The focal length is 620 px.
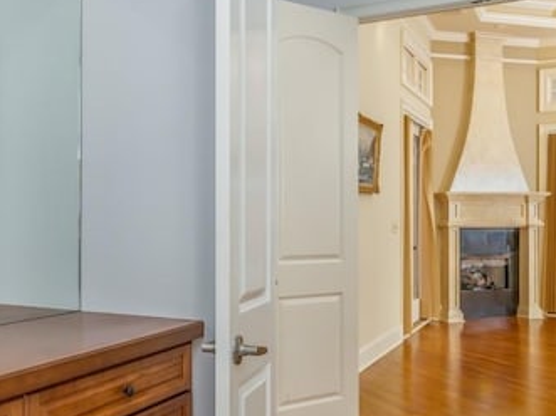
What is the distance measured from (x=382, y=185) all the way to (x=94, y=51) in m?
3.71

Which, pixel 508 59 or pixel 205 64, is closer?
pixel 205 64

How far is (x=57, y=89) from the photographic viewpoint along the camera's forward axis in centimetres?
215

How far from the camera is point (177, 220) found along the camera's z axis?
204cm

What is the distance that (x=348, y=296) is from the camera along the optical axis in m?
3.64

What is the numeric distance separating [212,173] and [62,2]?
2.75ft

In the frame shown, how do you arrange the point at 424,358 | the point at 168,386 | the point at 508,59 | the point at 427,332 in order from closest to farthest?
the point at 168,386, the point at 424,358, the point at 427,332, the point at 508,59

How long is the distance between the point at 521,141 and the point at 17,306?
24.4ft

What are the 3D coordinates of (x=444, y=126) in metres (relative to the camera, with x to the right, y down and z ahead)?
(1.99, -0.99, 8.07)

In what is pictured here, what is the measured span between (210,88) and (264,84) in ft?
0.95

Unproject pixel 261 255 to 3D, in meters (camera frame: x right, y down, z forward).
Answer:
(-0.05, 0.13, 1.75)

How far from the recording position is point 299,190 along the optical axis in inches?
134

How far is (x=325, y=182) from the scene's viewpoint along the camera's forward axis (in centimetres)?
353

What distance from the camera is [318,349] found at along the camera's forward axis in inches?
137

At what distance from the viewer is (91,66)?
216cm

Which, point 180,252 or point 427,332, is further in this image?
point 427,332

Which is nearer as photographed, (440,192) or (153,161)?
(153,161)

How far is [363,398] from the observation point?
4294 mm

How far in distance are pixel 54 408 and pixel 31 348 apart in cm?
20

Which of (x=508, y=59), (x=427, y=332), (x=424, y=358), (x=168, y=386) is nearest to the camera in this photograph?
(x=168, y=386)

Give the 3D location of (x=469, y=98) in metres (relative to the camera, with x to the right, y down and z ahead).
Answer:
(2.24, -1.30, 7.93)

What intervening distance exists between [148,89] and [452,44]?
652 cm

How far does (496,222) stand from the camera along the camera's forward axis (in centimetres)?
794
